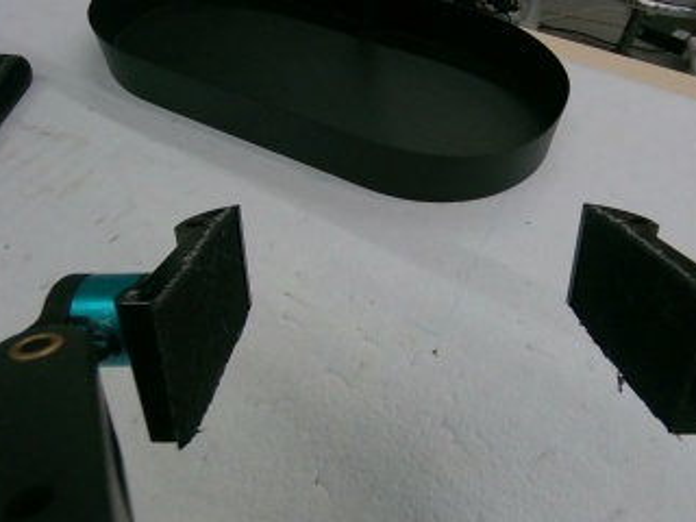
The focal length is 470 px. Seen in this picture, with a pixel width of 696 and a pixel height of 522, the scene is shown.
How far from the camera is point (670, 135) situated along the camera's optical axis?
279mm

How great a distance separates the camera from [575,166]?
0.845ft

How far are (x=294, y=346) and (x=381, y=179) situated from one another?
0.094 m

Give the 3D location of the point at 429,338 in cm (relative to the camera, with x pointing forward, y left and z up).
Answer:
(18.7, -3.3, -3.1)

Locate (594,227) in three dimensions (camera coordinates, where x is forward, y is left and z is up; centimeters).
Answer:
(10.3, -5.5, 0.8)

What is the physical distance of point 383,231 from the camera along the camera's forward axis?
0.727 ft

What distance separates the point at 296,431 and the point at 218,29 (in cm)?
28.9

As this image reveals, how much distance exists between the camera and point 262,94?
285 millimetres

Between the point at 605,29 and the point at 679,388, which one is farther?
the point at 605,29

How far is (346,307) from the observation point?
0.638 ft

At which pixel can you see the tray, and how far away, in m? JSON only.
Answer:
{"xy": [346, 90], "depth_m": 0.288}

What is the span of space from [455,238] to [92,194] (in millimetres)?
174

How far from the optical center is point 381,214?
22.8 cm

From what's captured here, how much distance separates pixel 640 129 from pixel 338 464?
0.268 metres

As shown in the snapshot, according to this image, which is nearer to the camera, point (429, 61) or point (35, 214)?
point (35, 214)

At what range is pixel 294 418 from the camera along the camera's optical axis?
0.165 m

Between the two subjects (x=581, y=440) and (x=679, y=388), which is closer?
(x=679, y=388)

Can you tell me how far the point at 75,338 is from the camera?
68 mm
